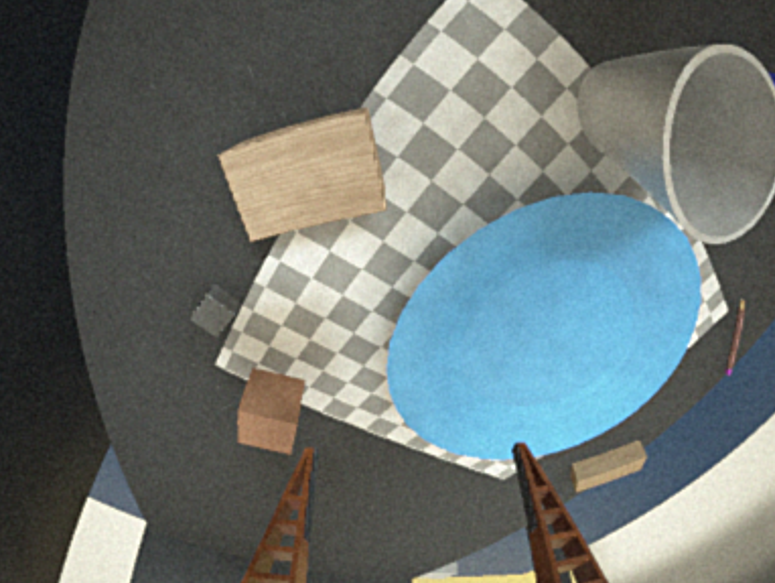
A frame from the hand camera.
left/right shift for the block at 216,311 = left 0.11 m
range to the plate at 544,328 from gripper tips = 0.15 m
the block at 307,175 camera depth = 0.13 m
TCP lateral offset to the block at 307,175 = left 0.04 m
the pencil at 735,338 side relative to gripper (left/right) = right
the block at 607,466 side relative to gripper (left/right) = right
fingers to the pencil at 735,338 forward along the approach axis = 0.11 m
